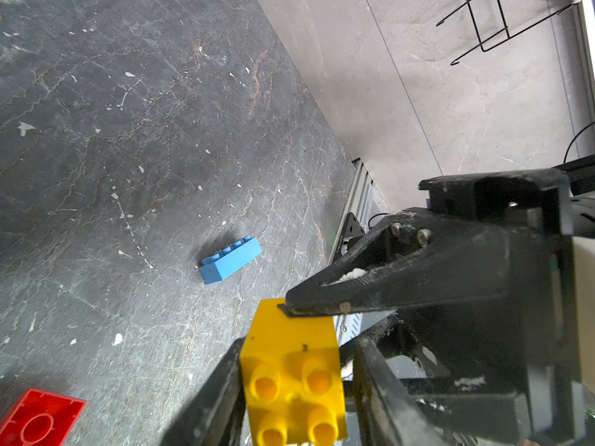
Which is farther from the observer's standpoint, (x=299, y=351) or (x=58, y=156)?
(x=58, y=156)

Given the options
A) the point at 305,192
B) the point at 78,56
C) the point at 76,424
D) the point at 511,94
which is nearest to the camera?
the point at 76,424

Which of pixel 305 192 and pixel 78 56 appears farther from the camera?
pixel 305 192

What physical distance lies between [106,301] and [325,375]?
20.7cm

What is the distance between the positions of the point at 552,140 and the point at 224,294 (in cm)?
72.8

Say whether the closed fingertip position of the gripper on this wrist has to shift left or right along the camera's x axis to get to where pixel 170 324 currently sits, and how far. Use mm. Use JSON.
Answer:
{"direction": "left", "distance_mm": 119}

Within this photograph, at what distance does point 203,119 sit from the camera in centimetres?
32.3

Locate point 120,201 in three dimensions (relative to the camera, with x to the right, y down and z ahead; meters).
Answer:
(-0.161, -0.019, 0.229)

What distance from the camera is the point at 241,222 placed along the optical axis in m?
0.327

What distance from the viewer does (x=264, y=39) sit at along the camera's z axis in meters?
0.492

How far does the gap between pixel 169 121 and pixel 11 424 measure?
10.09 inches

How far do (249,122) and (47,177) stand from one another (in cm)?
25.6

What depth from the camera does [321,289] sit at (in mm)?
98

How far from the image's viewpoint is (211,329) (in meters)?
0.263

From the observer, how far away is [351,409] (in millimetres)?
97

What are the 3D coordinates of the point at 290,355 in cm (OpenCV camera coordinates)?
(-0.2, 3.7, 7.7)

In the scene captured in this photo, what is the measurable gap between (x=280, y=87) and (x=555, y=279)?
0.504 meters

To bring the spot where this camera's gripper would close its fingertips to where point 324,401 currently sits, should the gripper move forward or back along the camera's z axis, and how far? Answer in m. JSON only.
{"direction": "back", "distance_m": 0.021}

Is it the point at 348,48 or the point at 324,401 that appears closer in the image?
the point at 324,401

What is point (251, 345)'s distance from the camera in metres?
0.081

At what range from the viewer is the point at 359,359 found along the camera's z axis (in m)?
0.088

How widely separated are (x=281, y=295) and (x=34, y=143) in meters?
0.281

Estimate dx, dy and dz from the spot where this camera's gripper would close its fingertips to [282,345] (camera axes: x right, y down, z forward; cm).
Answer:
(-0.7, -1.1, -1.7)

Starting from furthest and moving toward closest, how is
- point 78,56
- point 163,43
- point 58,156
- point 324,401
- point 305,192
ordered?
point 305,192
point 163,43
point 78,56
point 58,156
point 324,401

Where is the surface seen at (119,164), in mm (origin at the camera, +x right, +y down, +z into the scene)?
(-167, -52, 236)

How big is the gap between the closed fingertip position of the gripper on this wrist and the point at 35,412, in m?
0.175

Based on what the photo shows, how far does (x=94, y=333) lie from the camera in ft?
0.638
